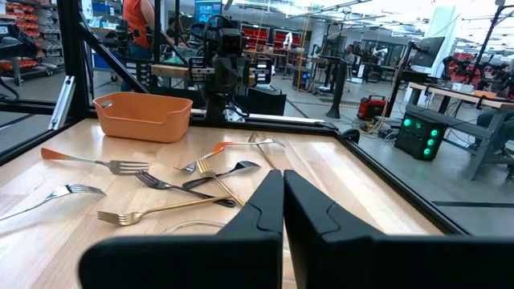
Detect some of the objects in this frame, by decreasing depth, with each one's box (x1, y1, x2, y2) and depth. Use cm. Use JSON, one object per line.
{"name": "black computer tower", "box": [292, 68, 310, 90], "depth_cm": 539.2}
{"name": "black computer monitor", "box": [412, 37, 445, 67], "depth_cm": 399.4}
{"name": "black computer tower", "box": [394, 113, 446, 161], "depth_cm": 345.0}
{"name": "orange plastic basket", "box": [93, 92, 193, 143], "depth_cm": 70.7}
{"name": "gold fork", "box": [197, 158, 245, 206], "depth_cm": 49.6}
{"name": "orange handled fork", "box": [175, 139, 285, 173], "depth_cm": 49.5}
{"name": "silver fork", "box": [41, 148, 149, 176], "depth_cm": 46.6}
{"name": "black spoon", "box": [182, 161, 260, 189], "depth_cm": 44.1}
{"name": "black fork", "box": [135, 171, 235, 207], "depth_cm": 43.7}
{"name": "silver fork", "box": [0, 185, 106, 221], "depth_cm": 35.3}
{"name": "gold fork", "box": [97, 195, 230, 226], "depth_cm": 34.1}

